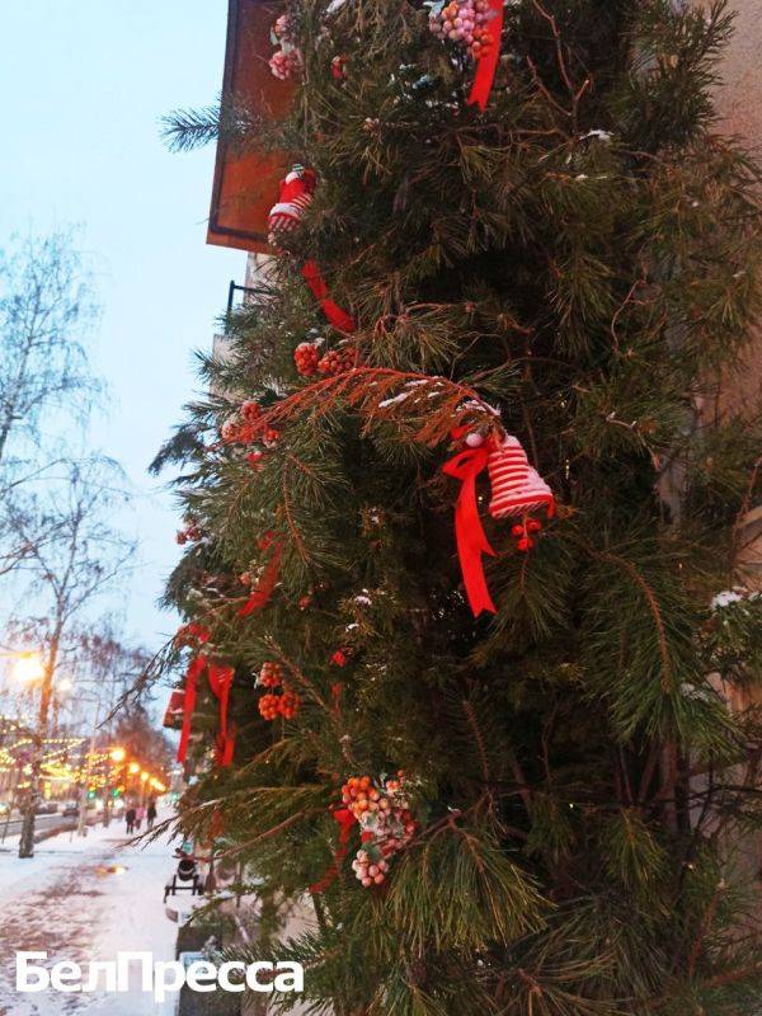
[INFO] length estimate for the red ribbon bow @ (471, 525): 193 mm.
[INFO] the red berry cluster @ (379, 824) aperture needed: 64 mm.
